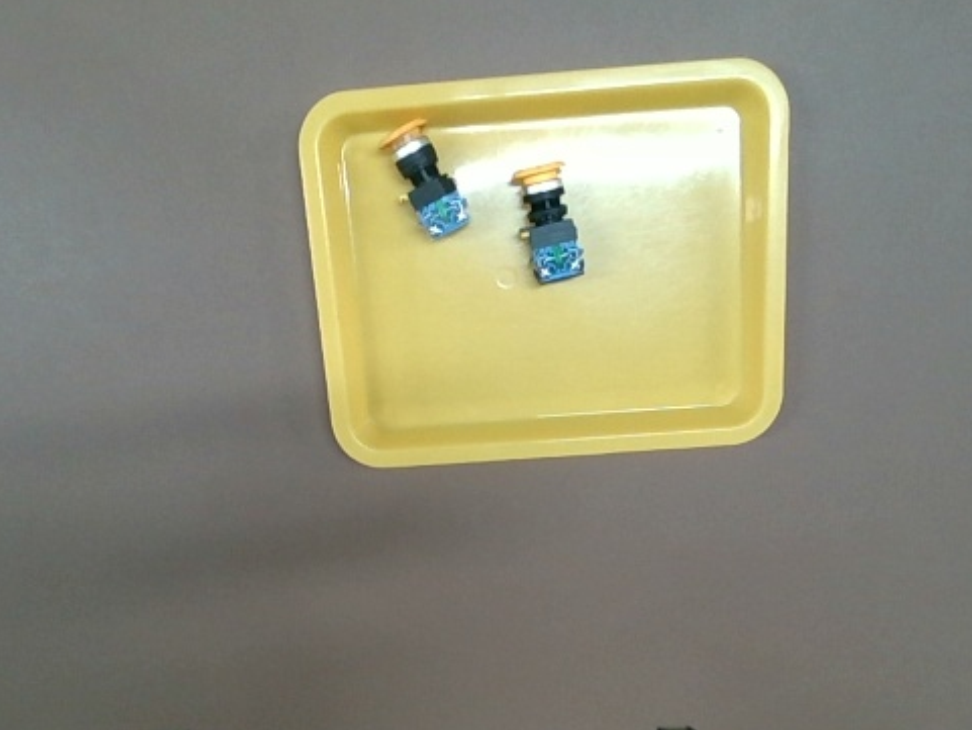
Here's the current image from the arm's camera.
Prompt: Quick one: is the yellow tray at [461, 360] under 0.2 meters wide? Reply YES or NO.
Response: NO.

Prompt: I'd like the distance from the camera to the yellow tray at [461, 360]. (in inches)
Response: 23.4 inches.

